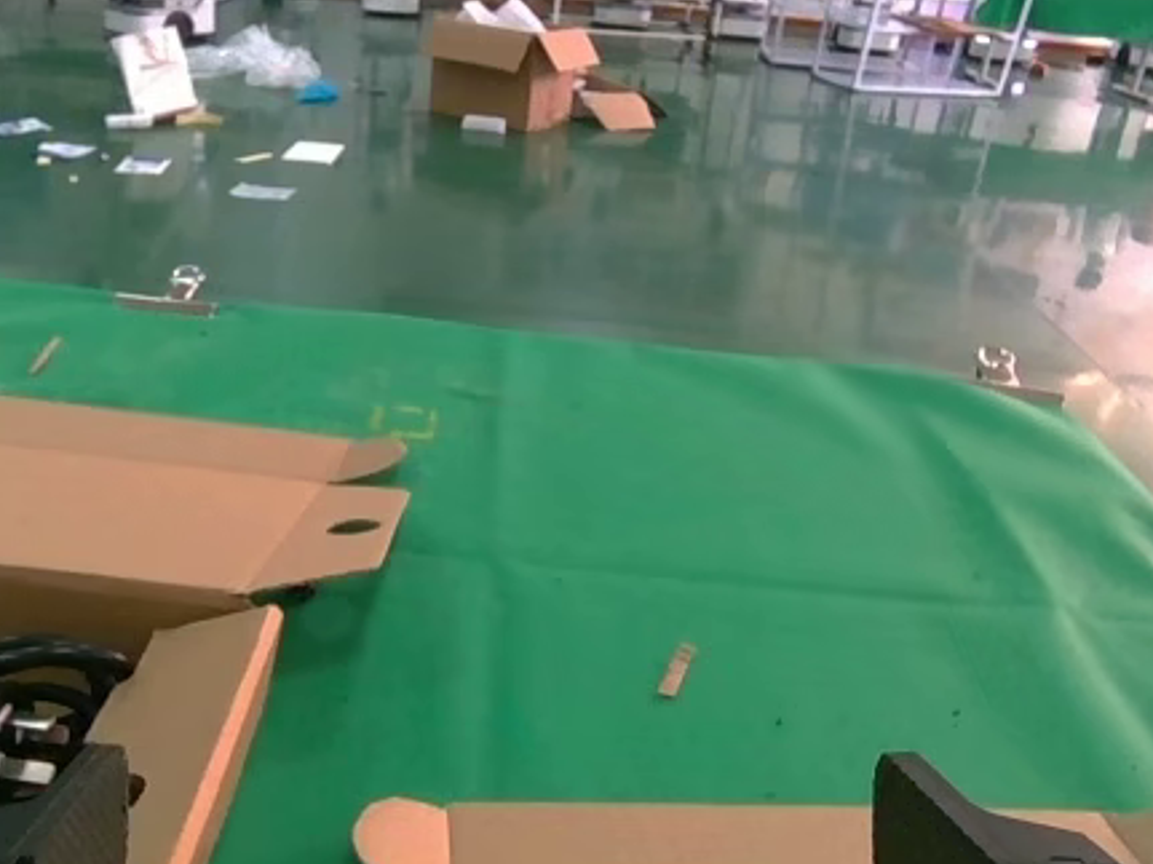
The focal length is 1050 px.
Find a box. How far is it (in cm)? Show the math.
Location: (506, 73)
Endpoints: (434, 68), (572, 83)
Size in pixels = sqrt((572 - 434)^2 + (83 - 68)^2) = 139 px
Physical size: about 55.0 cm
Distance = focal length * physical size / size in pixels = 1050 * 55.0 / 139 = 415.5 cm
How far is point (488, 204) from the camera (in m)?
3.352
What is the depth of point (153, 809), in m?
0.301
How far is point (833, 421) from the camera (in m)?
0.651
